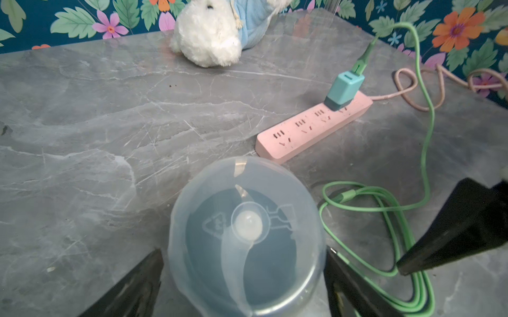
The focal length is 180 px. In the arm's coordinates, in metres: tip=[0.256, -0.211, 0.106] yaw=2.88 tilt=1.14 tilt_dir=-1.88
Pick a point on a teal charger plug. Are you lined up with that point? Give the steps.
Teal charger plug: pixel (348, 82)
Where the gripper would land if lowered straight down: (235, 281)
Error right in the image ≈ 0.148 m
Error up in the image ≈ 0.217 m
Image right, in the arm's axes = (cos(yaw), sin(yaw)) = (cos(2.88), sin(2.88)) = (-0.966, 0.259)
Image up, in the arm's axes = (-sin(yaw), cos(yaw)) = (-0.259, -0.966)
Move = error right × image right + error up × image up = 0.148 × (-0.966, 0.259) + 0.217 × (-0.259, -0.966) = (-0.199, -0.171) m
New position = tip + move = (0.256, -0.211) + (-0.199, -0.171) = (0.057, -0.382) m
Distance to move = √((-0.199)² + (-0.171)²) = 0.262 m
Lined up (within 0.02 m)? 0.262 ≥ 0.02, so no
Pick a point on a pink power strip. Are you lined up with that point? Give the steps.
Pink power strip: pixel (297, 133)
Where the gripper would land if lowered straight down: (235, 281)
Error right in the image ≈ 0.079 m
Error up in the image ≈ 0.162 m
Image right, in the arm's axes = (cos(yaw), sin(yaw)) = (cos(2.88), sin(2.88)) = (-0.966, 0.259)
Image up, in the arm's axes = (-sin(yaw), cos(yaw)) = (-0.259, -0.966)
Move = error right × image right + error up × image up = 0.079 × (-0.966, 0.259) + 0.162 × (-0.259, -0.966) = (-0.118, -0.136) m
New position = tip + move = (0.256, -0.211) + (-0.118, -0.136) = (0.138, -0.347) m
Distance to move = √((-0.118)² + (-0.136)²) = 0.180 m
Lined up (within 0.02 m)? 0.180 ≥ 0.02, so no
